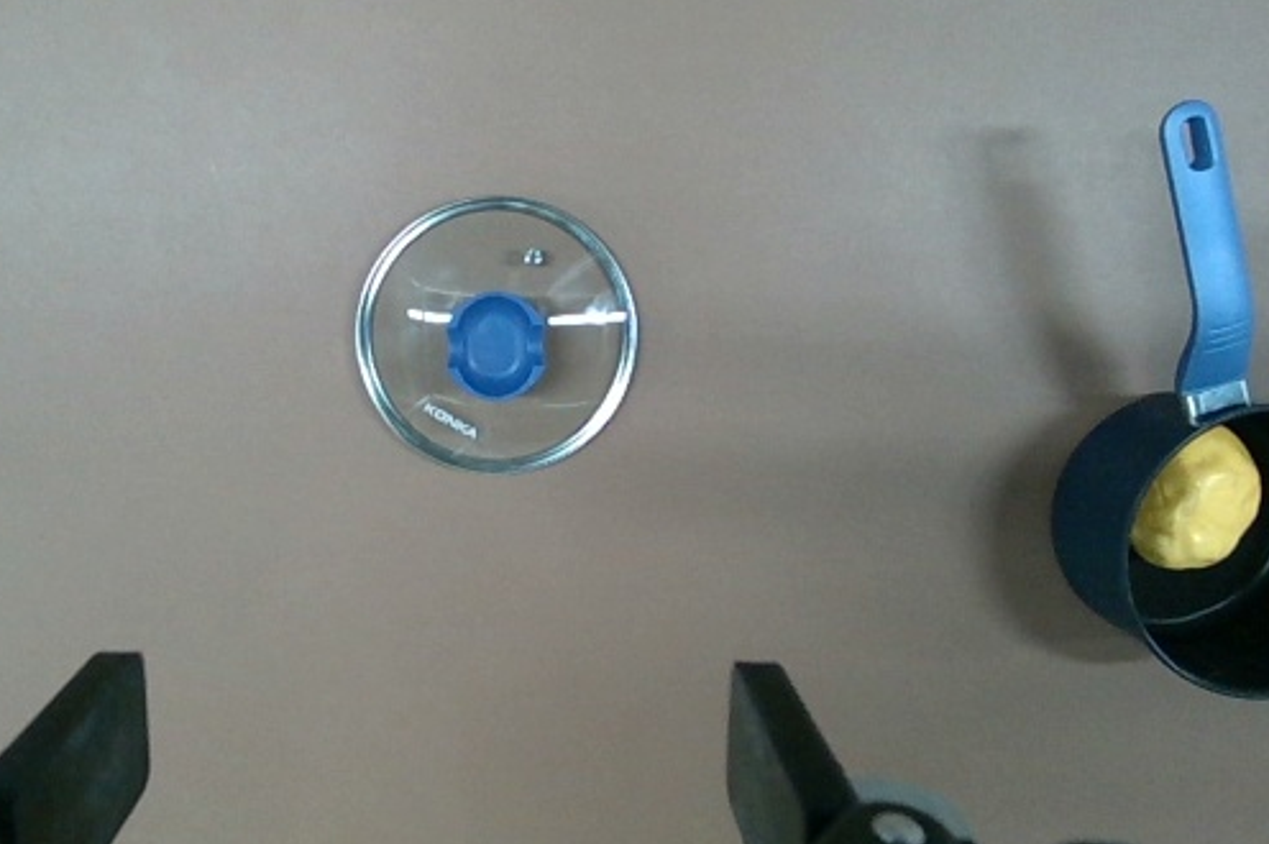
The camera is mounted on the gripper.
Determine the length of the yellow potato.
a: 17.4 cm
b: 4.3 cm
c: 34.8 cm
d: 8.7 cm
=> d
For the yellow potato, is its width over 10 cm?
a: No
b: Yes
=> a
Width of the lid please.
a: 17.3 cm
b: 46.6 cm
c: 76.6 cm
d: 28.4 cm
=> a
